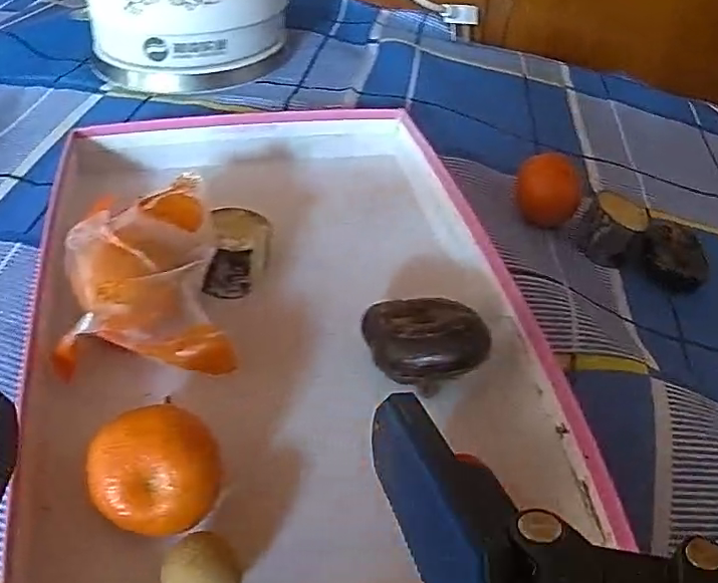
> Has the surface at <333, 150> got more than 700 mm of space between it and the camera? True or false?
false
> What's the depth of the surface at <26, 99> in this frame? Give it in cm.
37
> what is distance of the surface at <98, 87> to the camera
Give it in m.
0.39
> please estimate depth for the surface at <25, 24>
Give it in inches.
17
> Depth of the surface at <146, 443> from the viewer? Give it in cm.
17
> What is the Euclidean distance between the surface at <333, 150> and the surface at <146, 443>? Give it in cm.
22
